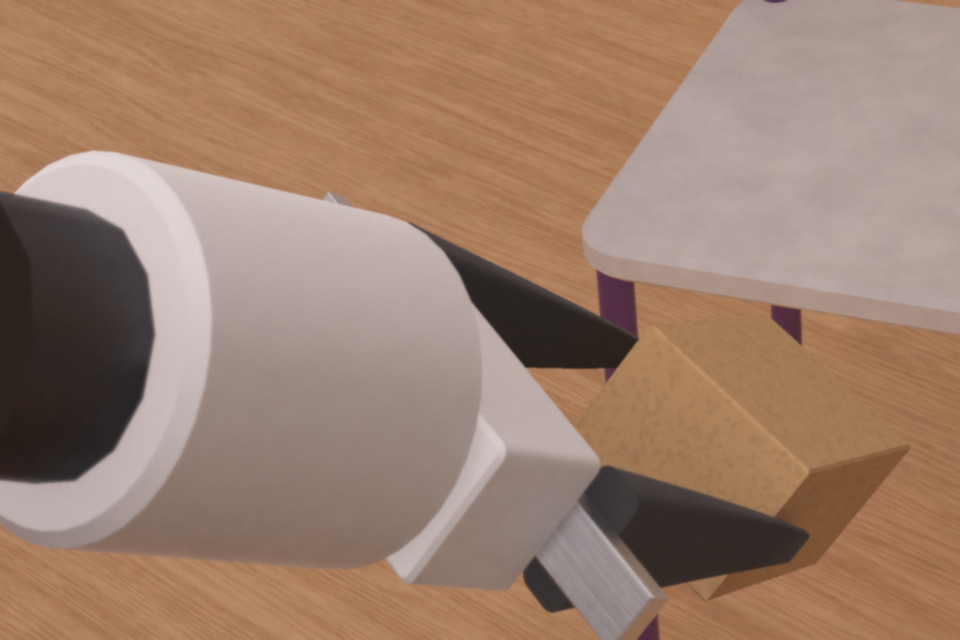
Between the box at (744, 430) and point (341, 491), how far is it?
1. 0.07 m
2. 0.04 m
3. 0.14 m
3.
Say which is nearer to the lens: point (330, 84) or the box at (744, 430).
1. point (330, 84)
2. the box at (744, 430)
2.
checking depth order, point (920, 153) or point (742, 583) nearer the camera?
1. point (742, 583)
2. point (920, 153)
1.
How far away from the viewer does point (20, 607) sit?
1. 2.32 m
2. 3.61 m
3. 5.64 m
1.
Which lies at the greater depth: point (893, 488) or point (552, 565)?
1. point (893, 488)
2. point (552, 565)
1.
